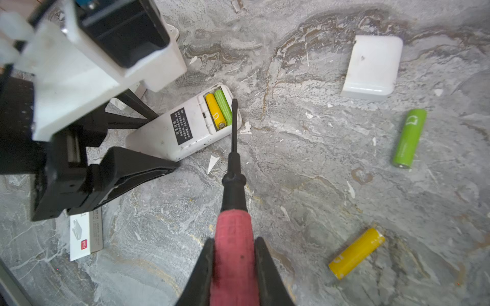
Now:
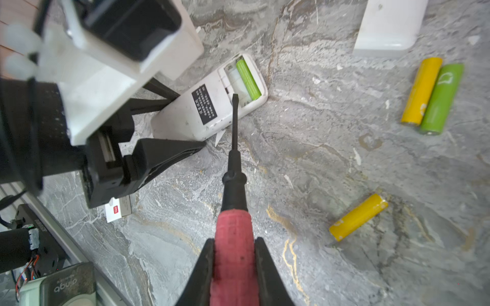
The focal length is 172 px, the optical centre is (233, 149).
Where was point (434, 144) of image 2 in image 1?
[418, 180]
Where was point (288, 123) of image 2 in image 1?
[283, 153]
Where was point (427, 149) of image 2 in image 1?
[413, 185]
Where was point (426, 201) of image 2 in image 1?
[418, 236]
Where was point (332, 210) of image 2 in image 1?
[330, 244]
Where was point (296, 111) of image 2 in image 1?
[291, 142]
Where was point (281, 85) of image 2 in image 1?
[276, 117]
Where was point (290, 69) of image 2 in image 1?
[284, 103]
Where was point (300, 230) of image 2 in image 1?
[298, 267]
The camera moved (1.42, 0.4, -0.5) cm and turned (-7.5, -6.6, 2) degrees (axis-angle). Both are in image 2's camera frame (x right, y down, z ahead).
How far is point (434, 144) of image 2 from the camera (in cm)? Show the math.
Match in image 1: (418, 180)
Lens distortion: small
Without the rotation = (418, 180) rotated by (7.5, 6.6, -2) degrees = (465, 152)
Parallax in x = 465 − 434 = 31 px
Pixels from centre = 465 − 233 = 232 px
Depth = (focal length × move right − pixels from centre × move ahead) / parallax = (172 × 1.42 − 232 × (-0.5)) / 31 = (244.24 − (-116)) / 31 = 360.24 / 31 = 11.6 cm
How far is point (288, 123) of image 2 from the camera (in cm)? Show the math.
Match in image 1: (283, 153)
Lens distortion: small
Without the rotation = (283, 153) rotated by (7.5, 6.6, -2) degrees = (305, 128)
Parallax in x = 305 − 288 = 17 px
Pixels from centre = 305 − 233 = 72 px
Depth = (focal length × move right − pixels from centre × move ahead) / parallax = (172 × 1.42 − 72 × (-0.5)) / 17 = (244.24 − (-36)) / 17 = 280.24 / 17 = 16.5 cm
